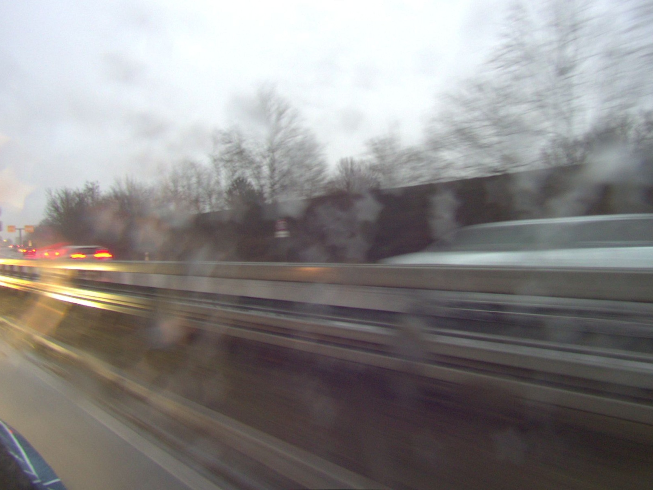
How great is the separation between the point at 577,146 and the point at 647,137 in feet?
13.6

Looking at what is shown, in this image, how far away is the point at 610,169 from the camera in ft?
60.1

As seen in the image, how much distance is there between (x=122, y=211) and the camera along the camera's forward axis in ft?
179

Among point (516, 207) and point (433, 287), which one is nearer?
point (433, 287)

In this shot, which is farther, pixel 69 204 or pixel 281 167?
pixel 69 204

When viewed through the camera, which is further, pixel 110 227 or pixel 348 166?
pixel 110 227

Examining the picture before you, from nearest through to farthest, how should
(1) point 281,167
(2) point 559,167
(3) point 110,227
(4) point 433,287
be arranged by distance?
(4) point 433,287 → (2) point 559,167 → (1) point 281,167 → (3) point 110,227

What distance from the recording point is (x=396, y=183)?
24436 millimetres

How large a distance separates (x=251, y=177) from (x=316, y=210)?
424 inches

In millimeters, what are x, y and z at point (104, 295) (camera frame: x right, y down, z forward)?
(-3909, 855, 7326)

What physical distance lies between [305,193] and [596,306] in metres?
28.5

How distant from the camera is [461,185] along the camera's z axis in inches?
885

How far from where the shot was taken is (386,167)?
1034 inches

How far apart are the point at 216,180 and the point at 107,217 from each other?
23.0 metres

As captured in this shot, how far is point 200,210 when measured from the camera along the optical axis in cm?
4445

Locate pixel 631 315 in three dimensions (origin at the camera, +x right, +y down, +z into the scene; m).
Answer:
(1.82, 0.41, 2.37)

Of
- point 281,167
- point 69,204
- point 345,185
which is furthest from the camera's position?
point 69,204

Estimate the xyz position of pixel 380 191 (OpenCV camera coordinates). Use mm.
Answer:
(3428, -3316, 25704)

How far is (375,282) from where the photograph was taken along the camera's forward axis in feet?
12.0

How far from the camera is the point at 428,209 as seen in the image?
936 inches

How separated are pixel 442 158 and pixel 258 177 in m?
18.4

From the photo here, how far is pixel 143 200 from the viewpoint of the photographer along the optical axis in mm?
53885

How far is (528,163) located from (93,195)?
73.6m
